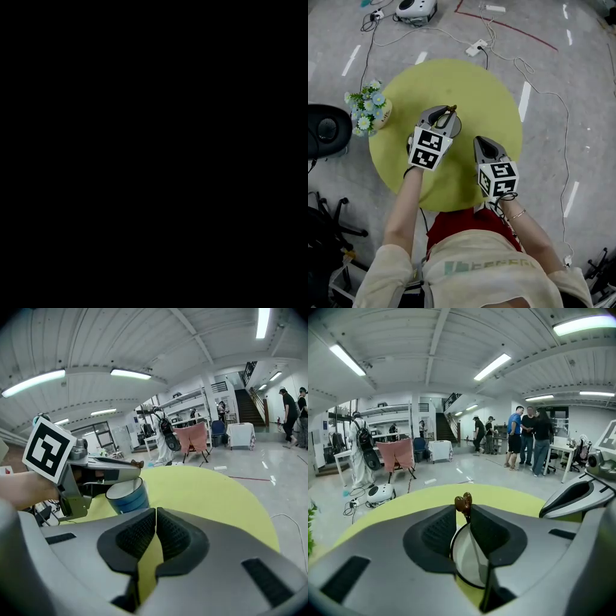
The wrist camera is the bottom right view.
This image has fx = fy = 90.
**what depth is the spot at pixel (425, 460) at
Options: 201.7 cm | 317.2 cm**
317.2 cm

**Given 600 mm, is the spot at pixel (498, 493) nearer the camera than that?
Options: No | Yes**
Yes

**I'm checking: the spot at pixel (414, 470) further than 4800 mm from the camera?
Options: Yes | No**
No

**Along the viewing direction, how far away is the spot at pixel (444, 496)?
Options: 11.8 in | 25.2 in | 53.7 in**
11.8 in

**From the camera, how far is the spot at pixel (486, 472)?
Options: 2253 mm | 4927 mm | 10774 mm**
2253 mm

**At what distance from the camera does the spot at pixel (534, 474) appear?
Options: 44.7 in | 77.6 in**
77.6 in

